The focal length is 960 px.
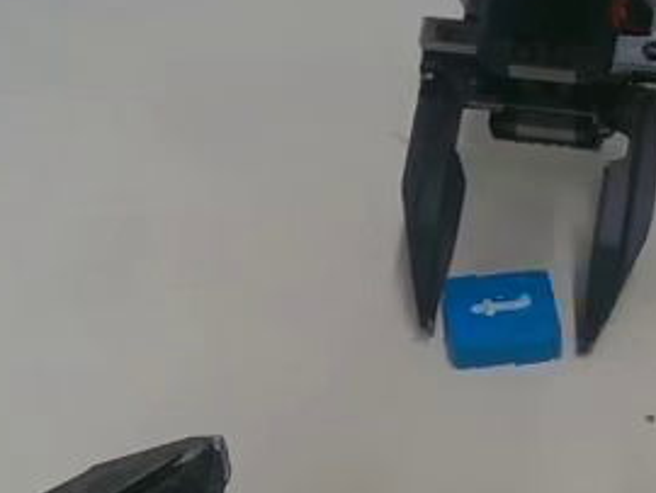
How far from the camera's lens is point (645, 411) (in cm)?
23.8

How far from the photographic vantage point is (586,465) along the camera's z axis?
22.7cm

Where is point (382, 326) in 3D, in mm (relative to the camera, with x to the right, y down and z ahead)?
(16, 23, 281)

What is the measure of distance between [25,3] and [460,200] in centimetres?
32.8

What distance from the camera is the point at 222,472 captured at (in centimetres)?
10.7

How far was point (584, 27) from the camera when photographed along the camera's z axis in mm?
245

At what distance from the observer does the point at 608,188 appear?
0.272 metres

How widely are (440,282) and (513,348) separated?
34mm

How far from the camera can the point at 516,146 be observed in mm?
355

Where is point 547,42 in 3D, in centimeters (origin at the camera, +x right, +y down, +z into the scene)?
(5.6, -5.2, 24.8)

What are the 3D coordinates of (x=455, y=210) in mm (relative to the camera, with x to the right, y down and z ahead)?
(39, -11, 294)

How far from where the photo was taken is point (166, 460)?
9.4cm

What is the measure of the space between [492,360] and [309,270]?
72 mm

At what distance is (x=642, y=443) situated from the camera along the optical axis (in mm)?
230

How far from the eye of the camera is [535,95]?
0.280m

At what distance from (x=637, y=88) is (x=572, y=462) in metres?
0.108

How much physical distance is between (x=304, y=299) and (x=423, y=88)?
0.232ft
